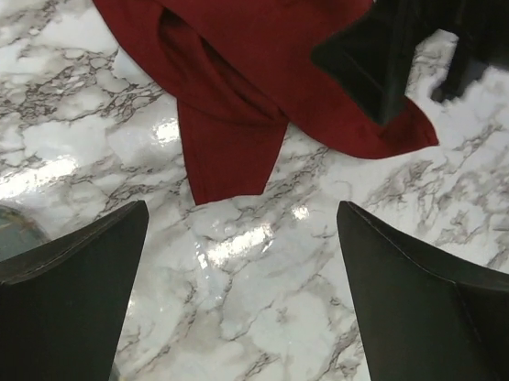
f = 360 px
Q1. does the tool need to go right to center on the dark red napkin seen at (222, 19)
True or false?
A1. False

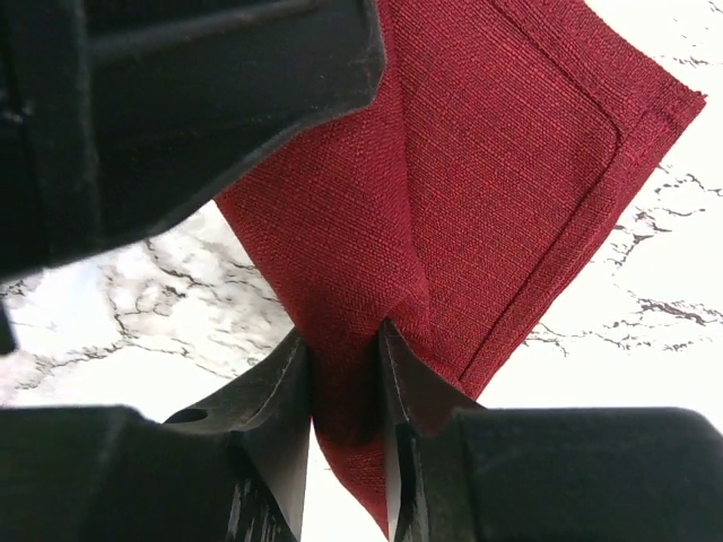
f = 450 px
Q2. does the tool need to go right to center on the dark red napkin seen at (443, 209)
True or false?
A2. True

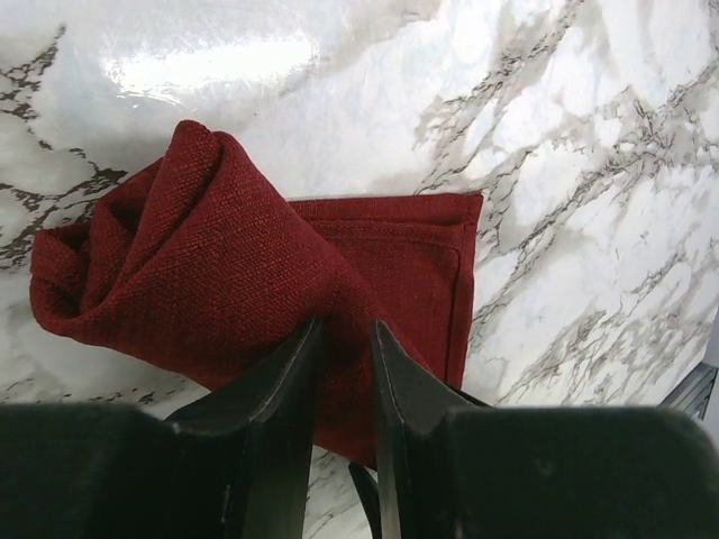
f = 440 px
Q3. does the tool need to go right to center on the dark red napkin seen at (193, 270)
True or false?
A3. False

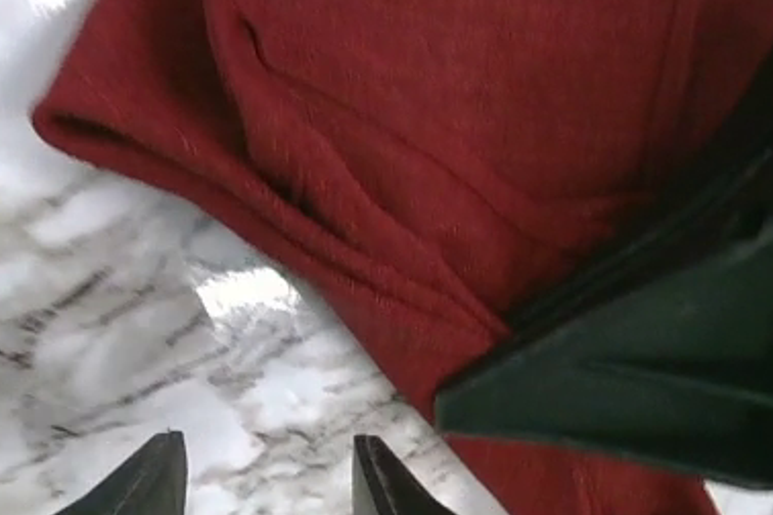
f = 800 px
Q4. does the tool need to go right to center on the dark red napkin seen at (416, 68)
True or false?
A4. True

